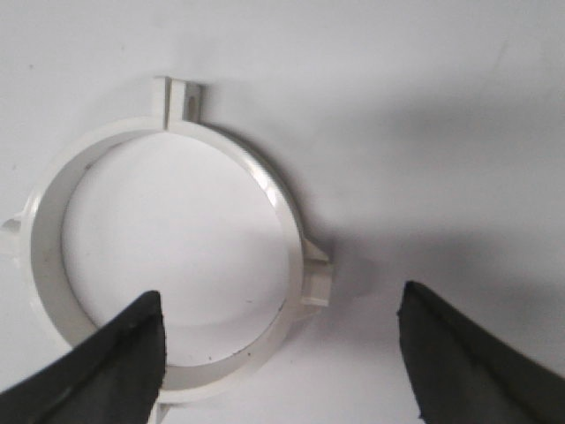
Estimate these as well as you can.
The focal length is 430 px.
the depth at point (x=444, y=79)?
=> about 17.2 cm
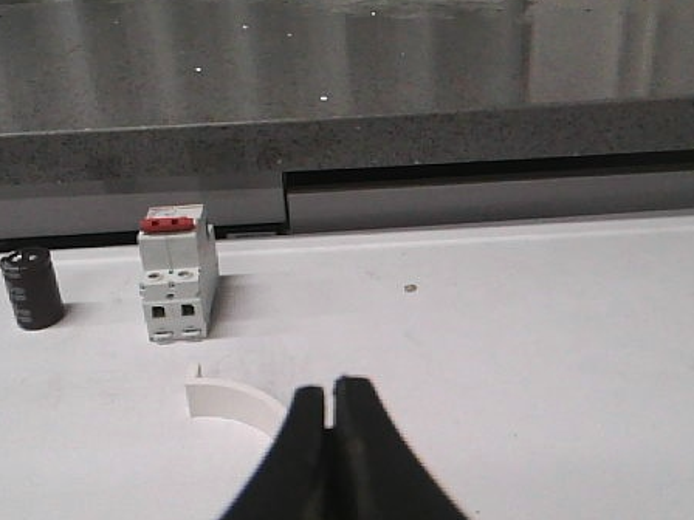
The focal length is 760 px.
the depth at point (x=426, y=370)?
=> about 43.5 cm
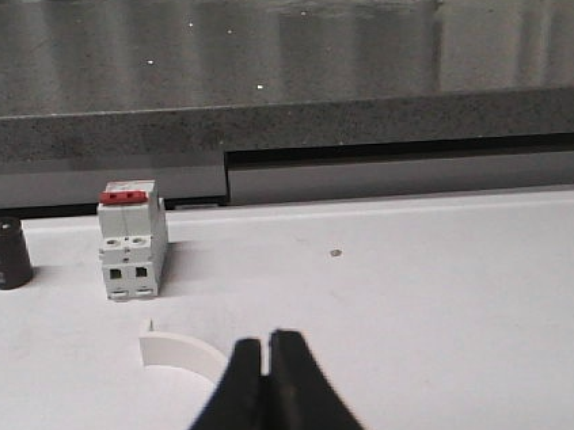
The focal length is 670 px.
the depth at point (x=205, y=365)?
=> about 39.2 cm
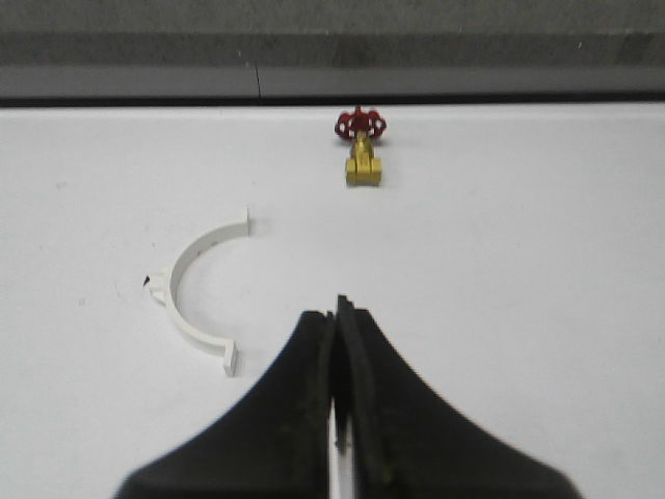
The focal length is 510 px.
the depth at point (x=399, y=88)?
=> about 55.1 cm
